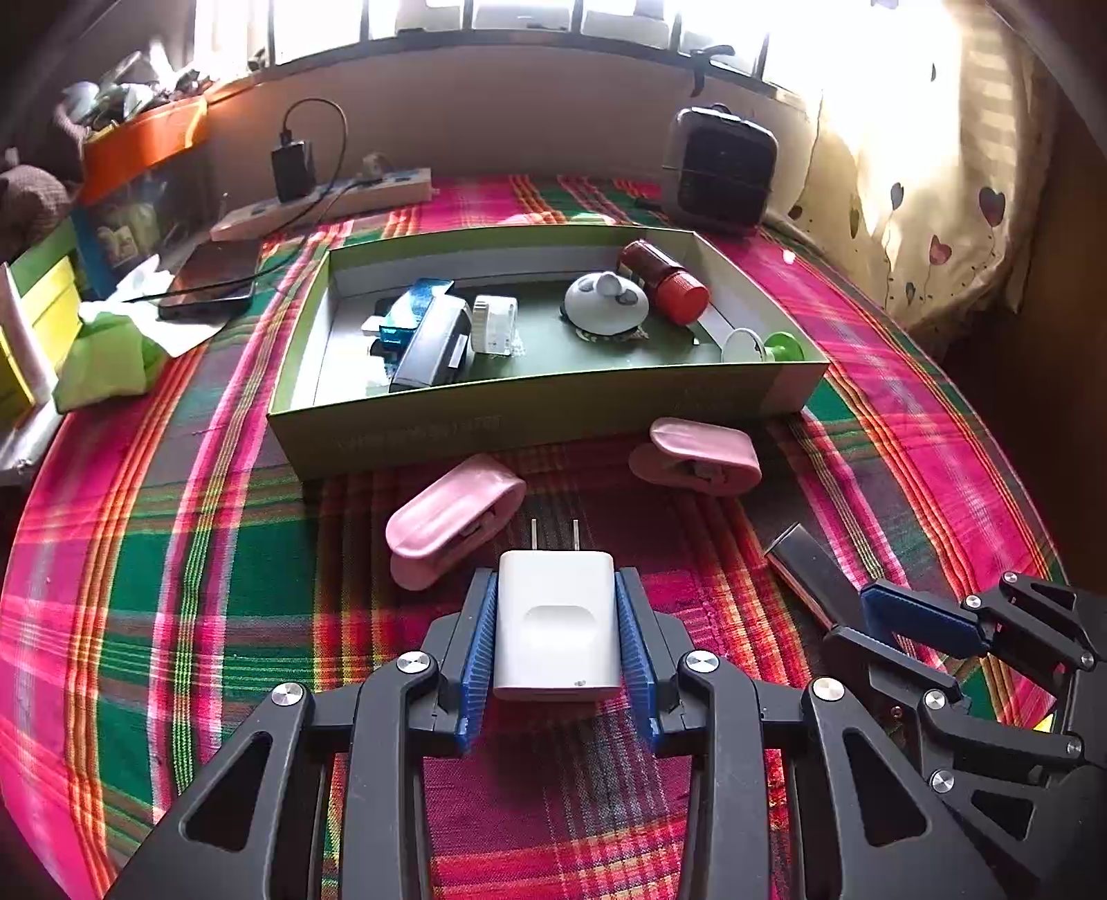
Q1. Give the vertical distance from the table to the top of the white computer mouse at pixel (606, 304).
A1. 1.1 inches

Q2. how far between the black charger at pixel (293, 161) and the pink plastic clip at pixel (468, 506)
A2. 17.4 inches

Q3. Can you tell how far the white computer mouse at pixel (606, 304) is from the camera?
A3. 8.2 inches

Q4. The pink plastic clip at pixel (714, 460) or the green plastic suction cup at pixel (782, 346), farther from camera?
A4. the green plastic suction cup

